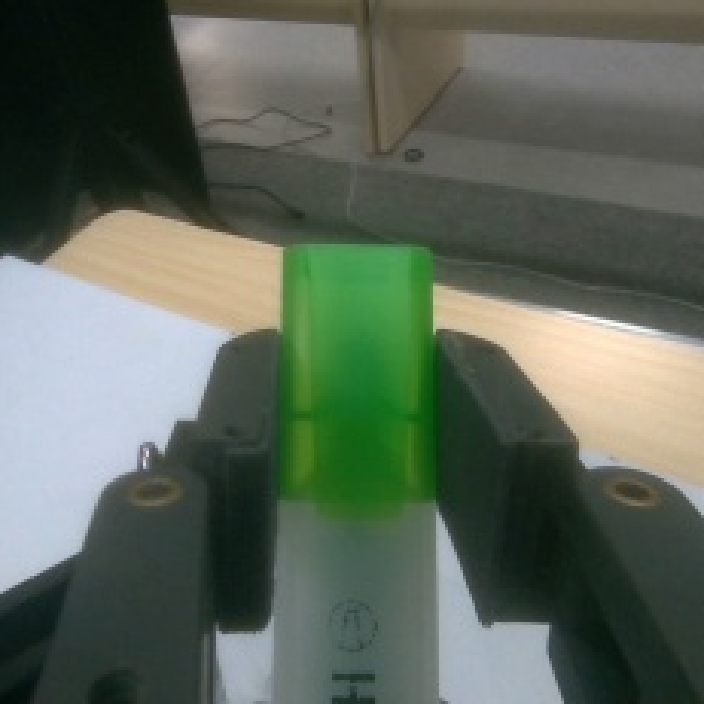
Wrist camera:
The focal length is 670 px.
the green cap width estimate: 2 centimetres
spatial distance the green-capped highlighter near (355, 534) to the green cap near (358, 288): 3 centimetres
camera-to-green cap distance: 9 centimetres
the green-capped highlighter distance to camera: 8 centimetres
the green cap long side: 3 centimetres
